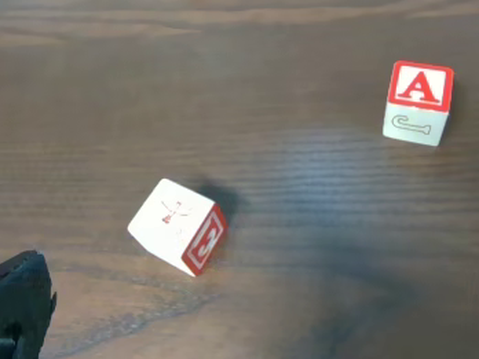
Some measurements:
Distance of the cube at 421,83 from the gripper fingertips?
~163 mm
